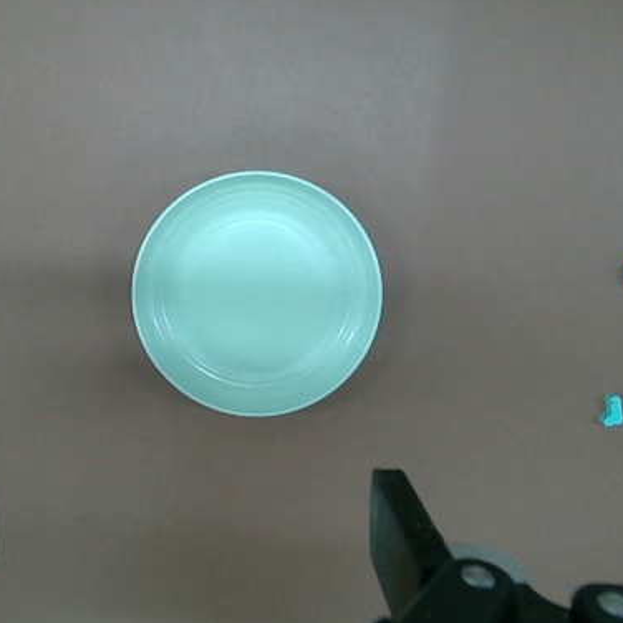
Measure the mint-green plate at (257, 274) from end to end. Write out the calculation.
Physical size ~ 19.8 cm
Opposite edges: (133, 294), (381, 294)
Size in the image = 381 - 133 = 248 px
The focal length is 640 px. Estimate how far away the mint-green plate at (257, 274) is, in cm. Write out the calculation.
Depth = focal length * physical size / size in the image = 640 * 19.8 / 248 = 51.1 cm
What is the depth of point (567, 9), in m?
0.505
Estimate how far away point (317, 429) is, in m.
0.547
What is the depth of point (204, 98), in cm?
51.9
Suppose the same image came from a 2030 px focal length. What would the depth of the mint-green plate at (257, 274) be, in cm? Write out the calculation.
Depth = focal length * physical size / size in the image = 2030 * 19.8 / 248 = 162.1 cm
